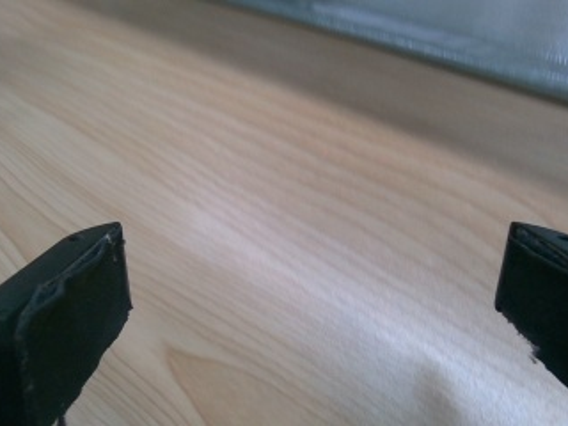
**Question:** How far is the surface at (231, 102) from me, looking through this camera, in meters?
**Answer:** I'd estimate 0.222 meters.

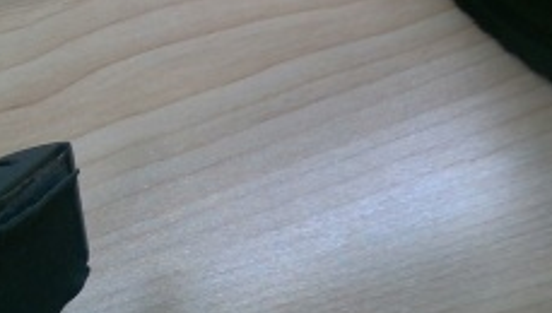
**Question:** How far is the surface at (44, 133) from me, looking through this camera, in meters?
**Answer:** I'd estimate 0.138 meters.

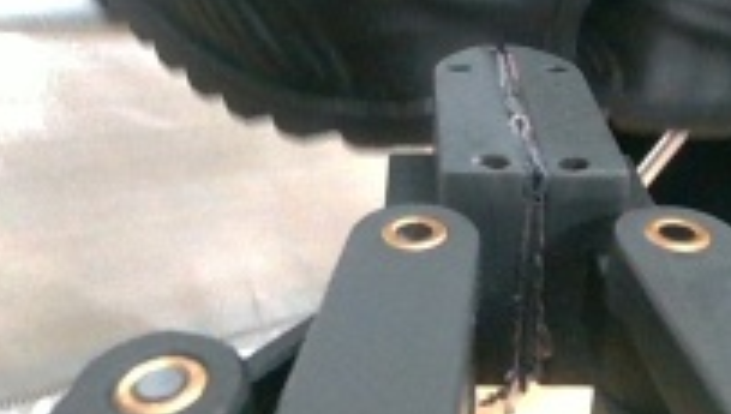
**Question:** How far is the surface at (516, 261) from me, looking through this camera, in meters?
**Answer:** I'd estimate 0.088 meters.

